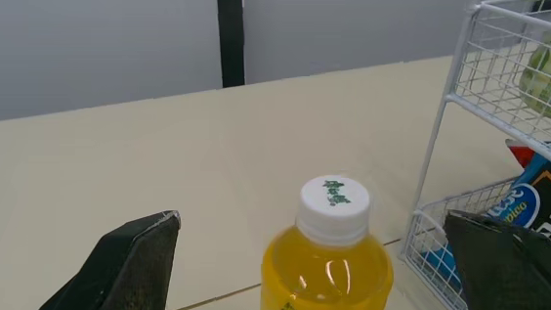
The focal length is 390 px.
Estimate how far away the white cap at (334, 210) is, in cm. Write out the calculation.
Actual size ≈ 3.1 cm
Opposite edges: (328, 246), (340, 176)
Apparent size = √((340 - 328)² + (246 - 176)²) = 71 px
Distance from the camera = focal length · actual size / apparent size = 390 · 3.1 / 71 = 17.0 cm
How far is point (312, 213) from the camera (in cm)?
15.9
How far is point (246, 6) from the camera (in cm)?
70.3
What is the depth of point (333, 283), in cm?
16.4
